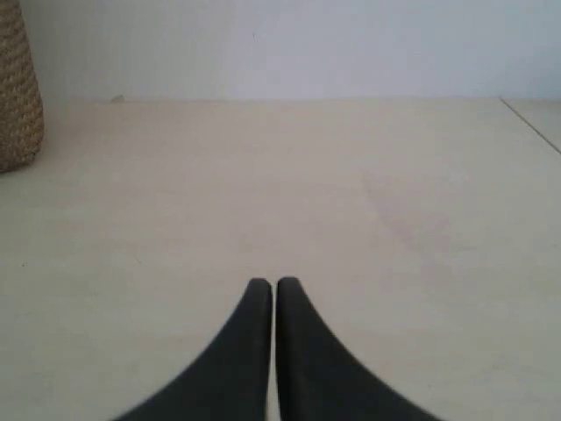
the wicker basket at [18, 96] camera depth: 19.0 inches
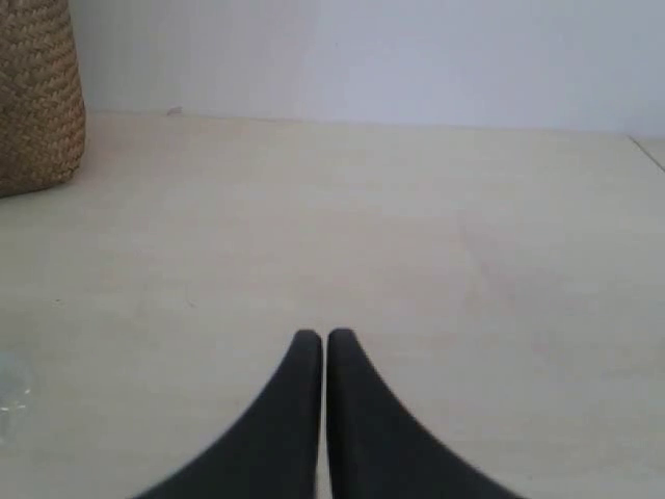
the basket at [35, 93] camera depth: 18.3 inches
